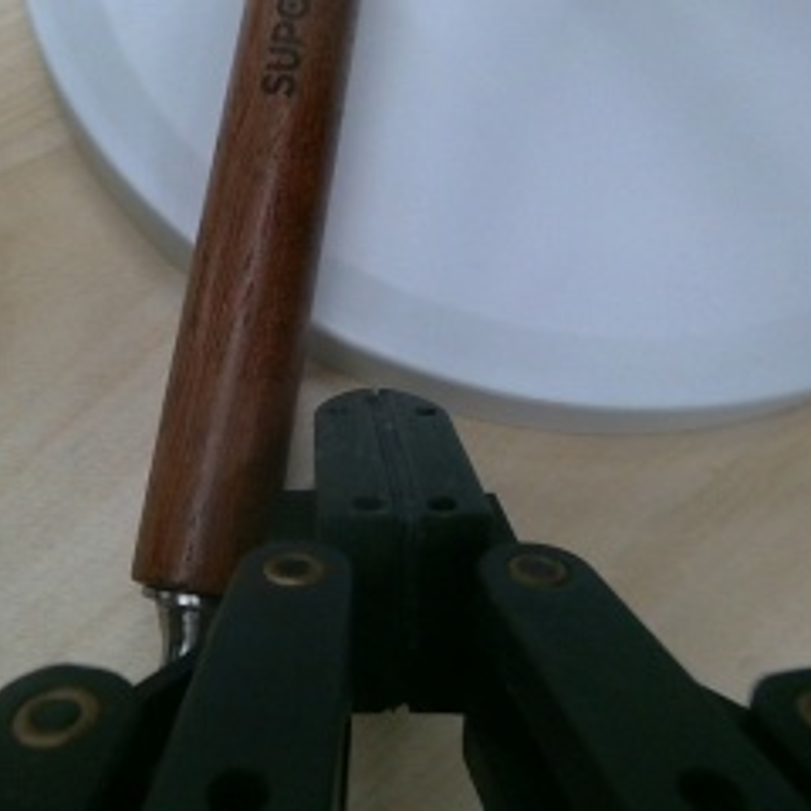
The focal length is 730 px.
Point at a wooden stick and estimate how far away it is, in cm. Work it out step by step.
Pixel: (244, 305)
Edges: (189, 283), (309, 306)
Size in the image = sqrt((309 - 189)^2 + (306 - 283)^2) = 122 px
Real size: about 1.5 cm
Depth = focal length * real size / size in the image = 730 * 1.5 / 122 = 9.0 cm
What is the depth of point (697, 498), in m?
0.116
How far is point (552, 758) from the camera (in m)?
0.054
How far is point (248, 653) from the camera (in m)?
0.058
